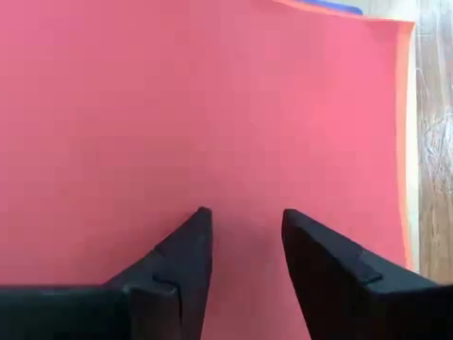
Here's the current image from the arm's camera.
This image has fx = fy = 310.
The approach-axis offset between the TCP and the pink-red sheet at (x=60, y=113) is 0.3 inches.
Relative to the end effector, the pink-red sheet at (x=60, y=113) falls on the left.
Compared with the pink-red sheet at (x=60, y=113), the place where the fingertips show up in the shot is lower.
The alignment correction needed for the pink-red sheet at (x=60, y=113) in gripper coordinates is 2.6 inches to the left and 1.5 inches up.
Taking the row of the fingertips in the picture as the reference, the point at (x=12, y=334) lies below it.
